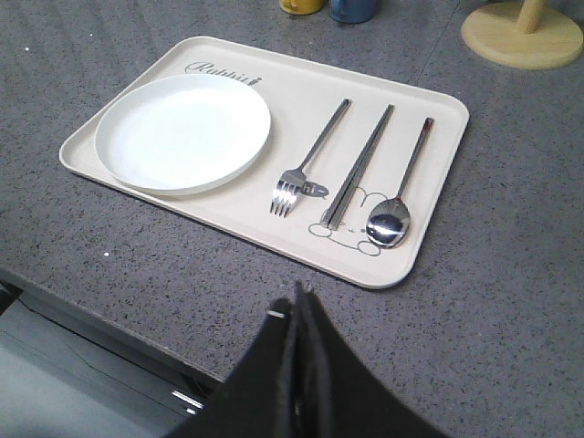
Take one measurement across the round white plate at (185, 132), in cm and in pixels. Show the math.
Physical size ~ 18.2 cm
Opposite edges: (95, 149), (269, 120)
Apparent size = sqrt((269 - 95)**2 + (149 - 120)**2) = 176 px
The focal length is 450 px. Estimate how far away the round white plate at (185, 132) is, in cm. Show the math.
Distance from the camera = focal length * physical size / apparent size = 450 * 18.2 / 176 = 46.5 cm
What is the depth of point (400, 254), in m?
0.386
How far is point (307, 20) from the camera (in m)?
0.647
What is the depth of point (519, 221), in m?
0.406
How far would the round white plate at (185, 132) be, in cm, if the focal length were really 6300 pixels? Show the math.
Distance from the camera = focal length * physical size / apparent size = 6300 * 18.2 / 176 = 651.5 cm
